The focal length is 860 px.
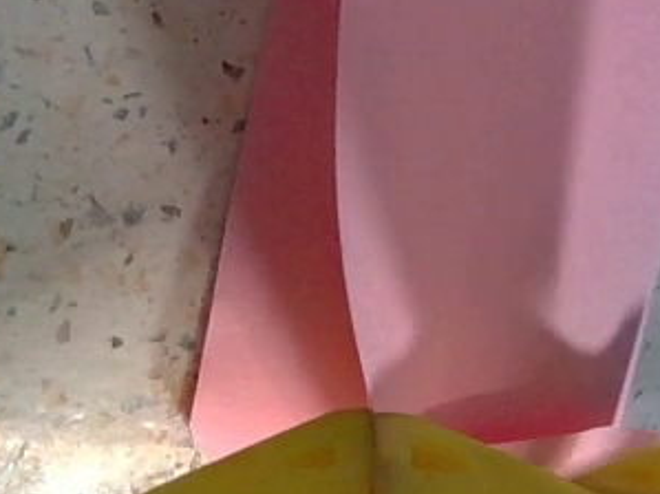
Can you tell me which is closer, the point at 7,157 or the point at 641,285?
the point at 7,157

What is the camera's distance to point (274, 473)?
80mm

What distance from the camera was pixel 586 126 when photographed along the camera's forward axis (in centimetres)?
14.5

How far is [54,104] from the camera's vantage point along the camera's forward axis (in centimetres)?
10.0

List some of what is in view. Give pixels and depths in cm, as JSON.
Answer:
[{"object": "paper", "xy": [515, 60], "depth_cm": 13.2}]

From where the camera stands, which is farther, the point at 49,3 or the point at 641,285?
the point at 641,285

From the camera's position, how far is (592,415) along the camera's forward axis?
0.171m

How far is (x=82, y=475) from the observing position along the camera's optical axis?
11.8cm

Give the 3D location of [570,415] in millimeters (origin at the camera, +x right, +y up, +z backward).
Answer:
(46, -32, -167)

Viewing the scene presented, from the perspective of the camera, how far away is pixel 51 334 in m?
0.109

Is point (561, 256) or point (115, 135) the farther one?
point (561, 256)

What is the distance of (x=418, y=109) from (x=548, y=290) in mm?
47

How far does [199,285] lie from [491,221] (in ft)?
0.163

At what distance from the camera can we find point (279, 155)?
0.383ft

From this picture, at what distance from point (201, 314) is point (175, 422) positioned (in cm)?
1.6

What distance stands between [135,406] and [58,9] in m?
0.053

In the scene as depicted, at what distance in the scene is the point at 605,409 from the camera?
173mm

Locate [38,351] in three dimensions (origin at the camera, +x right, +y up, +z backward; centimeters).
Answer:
(-3.6, -1.3, -10.9)
